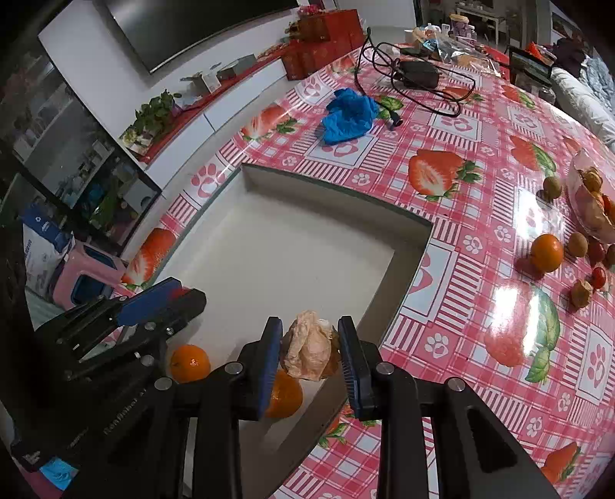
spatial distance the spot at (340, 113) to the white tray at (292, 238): 8.1 inches.
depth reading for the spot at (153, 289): 5.7 inches.
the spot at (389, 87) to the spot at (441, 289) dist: 14.4 inches.
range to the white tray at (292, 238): 8.5 inches.
